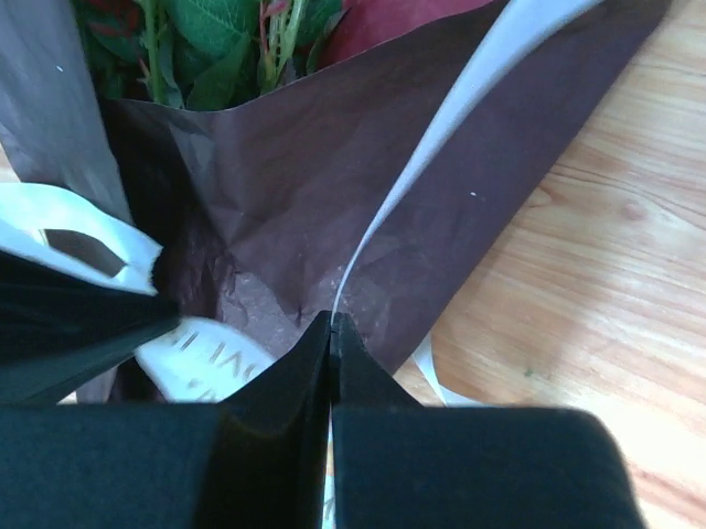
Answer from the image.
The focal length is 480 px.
[request] From the camera's point of view, which is nearer: the surface at x=488, y=322 or the surface at x=407, y=105?
(A) the surface at x=488, y=322
(B) the surface at x=407, y=105
[reply] B
[request] Depth-wise, which is further back, the surface at x=492, y=366 or the surface at x=366, y=229?
(A) the surface at x=366, y=229
(B) the surface at x=492, y=366
[reply] B
[request] Is the distance from the camera to the surface at x=217, y=339 smaller than the distance from the camera to the surface at x=255, y=174?
(A) Yes
(B) No
[reply] B
[request] how far the surface at x=393, y=106 from the surface at x=488, y=322
(A) 1.9 inches
(B) 3.0 inches
(C) 4.8 inches
(D) 7.7 inches
[reply] C
[request] How far into the scene is the surface at x=393, y=106, counting from the camera?
(A) 11.2 inches
(B) 6.2 inches
(C) 20.2 inches
(D) 36.3 inches
[reply] B
[request] In the actual world, the surface at x=407, y=105 is how far from the surface at x=492, y=366?
(A) 5.5 inches
(B) 13.0 inches
(C) 19.9 inches
(D) 8.5 inches
[reply] A
